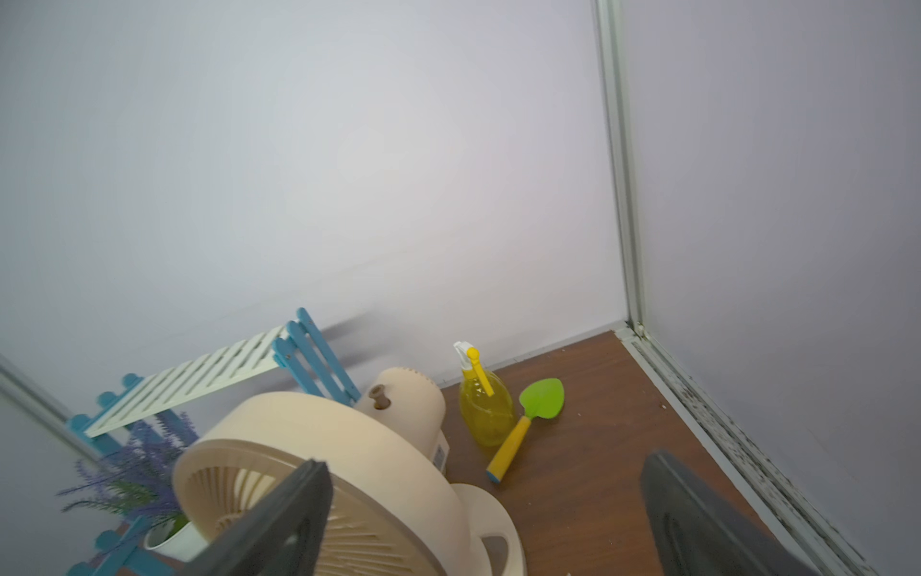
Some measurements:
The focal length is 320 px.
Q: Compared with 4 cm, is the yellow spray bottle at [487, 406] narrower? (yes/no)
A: No.
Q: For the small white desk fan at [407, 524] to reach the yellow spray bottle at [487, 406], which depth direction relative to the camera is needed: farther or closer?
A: Farther.
